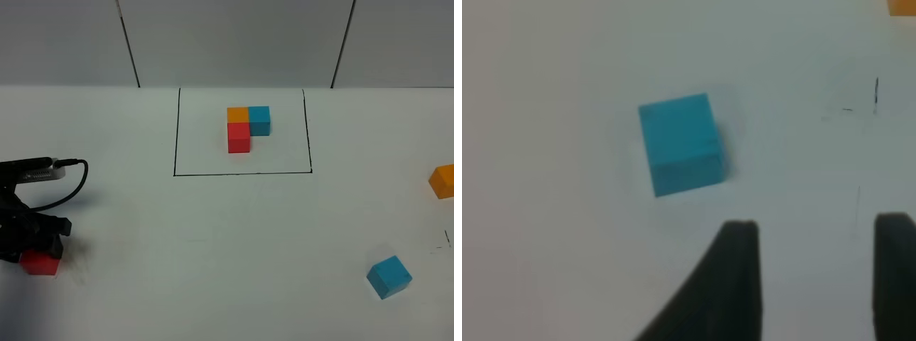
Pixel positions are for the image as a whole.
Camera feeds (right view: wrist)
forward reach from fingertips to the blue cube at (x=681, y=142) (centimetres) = 22.3
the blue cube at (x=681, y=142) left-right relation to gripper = left
